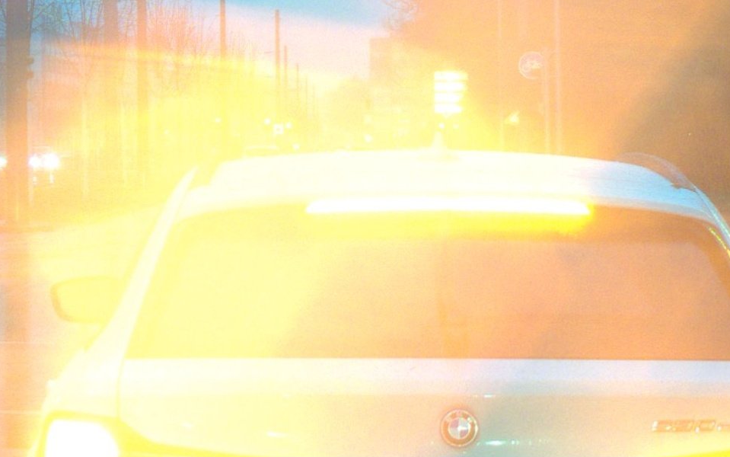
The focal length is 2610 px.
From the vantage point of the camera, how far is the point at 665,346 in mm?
4900

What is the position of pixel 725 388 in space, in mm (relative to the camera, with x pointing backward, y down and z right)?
(-4921, 300, 681)

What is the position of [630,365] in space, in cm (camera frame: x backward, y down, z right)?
(-493, 26, 50)

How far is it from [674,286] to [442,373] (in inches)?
18.5

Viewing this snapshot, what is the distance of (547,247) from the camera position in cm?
487

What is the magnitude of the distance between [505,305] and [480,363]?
12 centimetres

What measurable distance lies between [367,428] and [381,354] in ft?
0.46

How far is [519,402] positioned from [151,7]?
2551 inches

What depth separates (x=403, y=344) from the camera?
4.89m

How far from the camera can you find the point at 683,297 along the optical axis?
16.0 ft

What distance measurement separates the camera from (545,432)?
4.86 meters

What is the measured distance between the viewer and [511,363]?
494cm

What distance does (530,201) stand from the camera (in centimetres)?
514

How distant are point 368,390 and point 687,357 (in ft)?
1.98

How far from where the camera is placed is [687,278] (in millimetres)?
4898

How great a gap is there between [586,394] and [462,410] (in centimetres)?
24

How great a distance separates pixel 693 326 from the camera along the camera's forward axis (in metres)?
4.90

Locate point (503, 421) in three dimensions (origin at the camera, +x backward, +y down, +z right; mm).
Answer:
(-4859, 357, 258)
